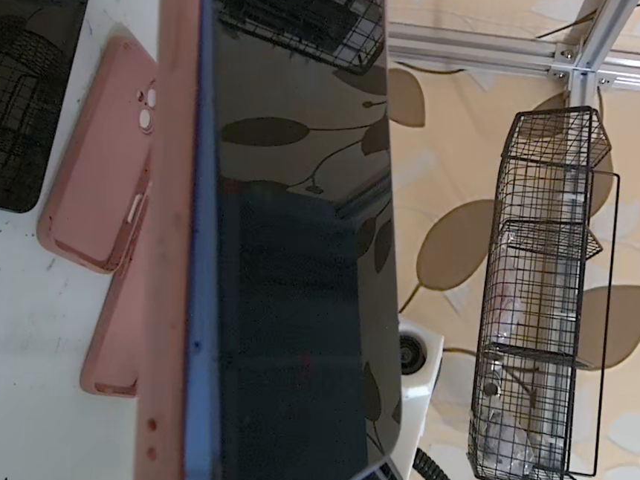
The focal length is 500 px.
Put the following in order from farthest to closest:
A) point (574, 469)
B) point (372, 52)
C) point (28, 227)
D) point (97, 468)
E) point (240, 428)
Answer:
point (574, 469) > point (97, 468) > point (28, 227) > point (372, 52) > point (240, 428)

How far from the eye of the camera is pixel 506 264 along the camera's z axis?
486mm

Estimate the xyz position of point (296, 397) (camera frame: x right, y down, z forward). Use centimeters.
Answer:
(-0.4, 2.9, 9.9)

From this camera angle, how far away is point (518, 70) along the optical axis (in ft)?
2.217

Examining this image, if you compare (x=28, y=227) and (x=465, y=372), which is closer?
(x=28, y=227)

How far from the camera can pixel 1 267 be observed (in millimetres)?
318

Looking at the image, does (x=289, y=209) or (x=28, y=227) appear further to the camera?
(x=28, y=227)

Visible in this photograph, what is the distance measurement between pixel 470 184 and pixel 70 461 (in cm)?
52.2

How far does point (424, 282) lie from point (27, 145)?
467 mm

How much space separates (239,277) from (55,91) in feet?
0.945

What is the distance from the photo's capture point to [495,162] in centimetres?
66.4

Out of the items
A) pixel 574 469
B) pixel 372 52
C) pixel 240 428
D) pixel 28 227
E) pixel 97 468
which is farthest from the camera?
pixel 574 469

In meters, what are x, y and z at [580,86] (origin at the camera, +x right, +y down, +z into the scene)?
(0.356, -0.195, 0.628)

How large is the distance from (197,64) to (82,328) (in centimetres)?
34.7

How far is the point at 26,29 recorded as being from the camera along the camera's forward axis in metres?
0.301

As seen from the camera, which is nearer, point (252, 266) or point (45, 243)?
point (252, 266)

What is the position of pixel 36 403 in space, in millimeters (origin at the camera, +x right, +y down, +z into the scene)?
(-179, 100, 358)

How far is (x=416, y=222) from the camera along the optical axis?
2.203ft

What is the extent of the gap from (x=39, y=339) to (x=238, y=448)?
0.313 meters

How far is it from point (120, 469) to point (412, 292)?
37.1cm

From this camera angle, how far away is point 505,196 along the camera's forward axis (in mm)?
605

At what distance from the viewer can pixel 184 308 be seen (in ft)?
0.277

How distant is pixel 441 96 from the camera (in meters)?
0.702
